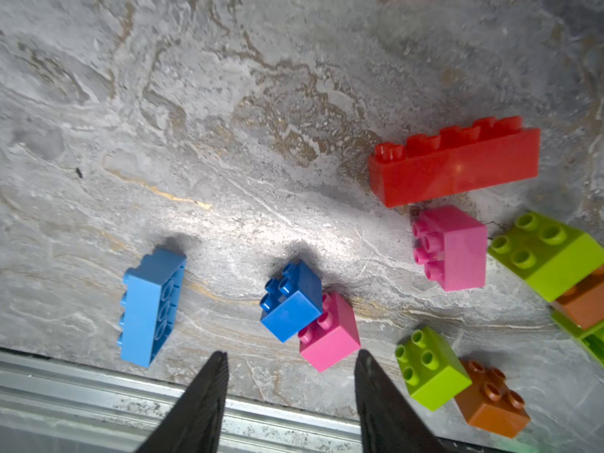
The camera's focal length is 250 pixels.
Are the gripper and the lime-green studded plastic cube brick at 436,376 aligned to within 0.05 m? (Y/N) N
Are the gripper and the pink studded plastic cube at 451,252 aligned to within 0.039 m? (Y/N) N
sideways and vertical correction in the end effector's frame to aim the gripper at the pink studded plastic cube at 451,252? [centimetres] 8 cm to the right, 2 cm up
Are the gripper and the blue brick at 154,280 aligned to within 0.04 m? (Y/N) N
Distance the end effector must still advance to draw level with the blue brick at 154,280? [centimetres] 5 cm
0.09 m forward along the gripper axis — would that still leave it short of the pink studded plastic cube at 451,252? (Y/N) N
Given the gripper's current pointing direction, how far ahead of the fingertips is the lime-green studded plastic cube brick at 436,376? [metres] 0.03 m
